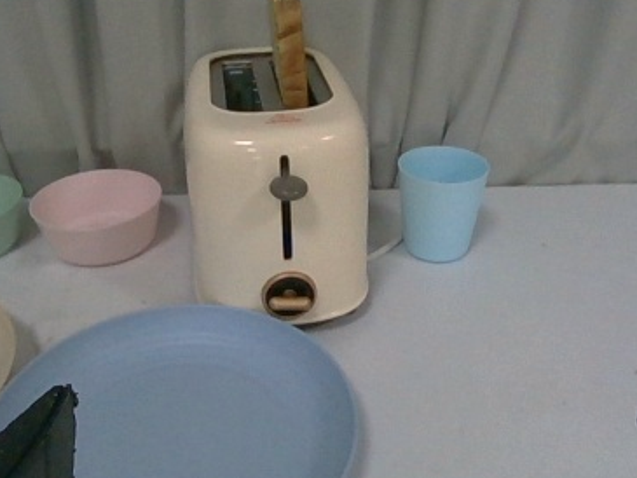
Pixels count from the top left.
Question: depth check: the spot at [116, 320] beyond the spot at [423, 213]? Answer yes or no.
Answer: no

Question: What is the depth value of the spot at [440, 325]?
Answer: 549 mm

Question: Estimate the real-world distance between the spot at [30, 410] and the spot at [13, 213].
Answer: 579 mm

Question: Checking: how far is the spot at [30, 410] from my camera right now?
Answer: 89 mm

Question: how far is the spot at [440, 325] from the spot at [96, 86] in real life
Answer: 380 mm

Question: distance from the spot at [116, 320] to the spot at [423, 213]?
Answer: 269 mm

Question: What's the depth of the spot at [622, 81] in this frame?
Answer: 676 mm

